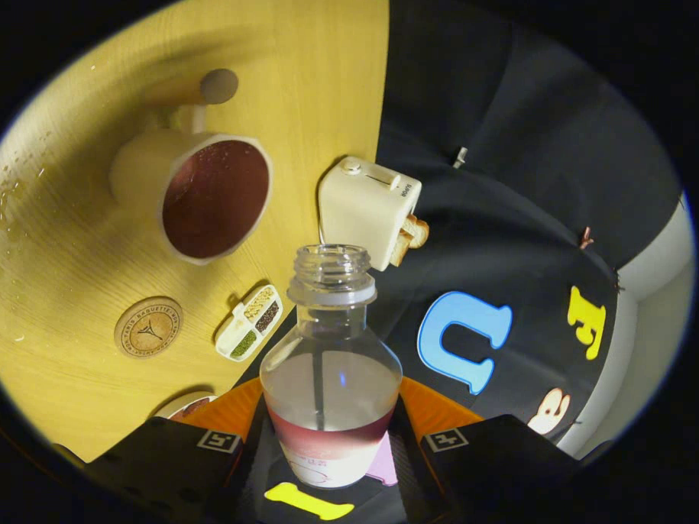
What depth does the camera see the coaster at 148,328 at?
=> roughly 19.7 cm
What depth does the camera see the spot at 204,317 at?
=> roughly 30.1 cm
What depth does the camera see the cup at 199,194 at?
=> roughly 15.9 cm
What depth does the camera see the spot at 241,300 at?
=> roughly 37.9 cm
